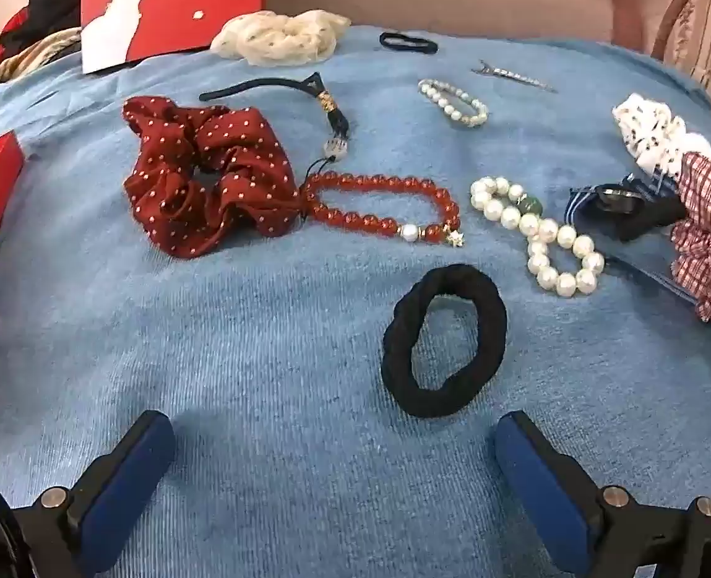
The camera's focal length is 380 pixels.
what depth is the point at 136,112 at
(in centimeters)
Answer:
14 cm.
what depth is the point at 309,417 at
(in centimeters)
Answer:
11 cm.
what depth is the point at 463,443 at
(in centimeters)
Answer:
10 cm.
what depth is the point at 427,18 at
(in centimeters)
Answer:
42 cm.
